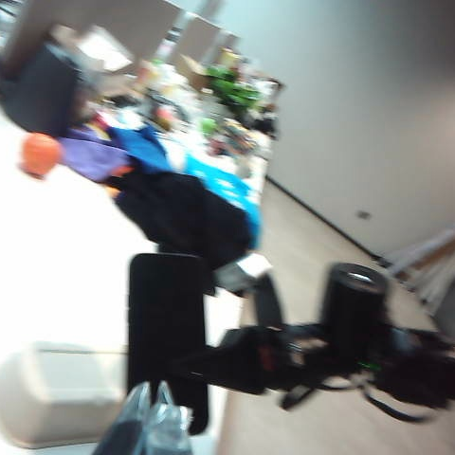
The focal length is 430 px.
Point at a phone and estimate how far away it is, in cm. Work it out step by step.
Location: (164, 314)
Opposite edges: (128, 344), (206, 344)
Apparent size = 206 - 128 = 78 px
Actual size ~ 7.4 cm
Depth = focal length * actual size / apparent size = 430 * 7.4 / 78 = 40.8 cm
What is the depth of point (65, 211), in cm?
80.8
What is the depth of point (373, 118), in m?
3.816
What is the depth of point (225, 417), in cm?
178.5
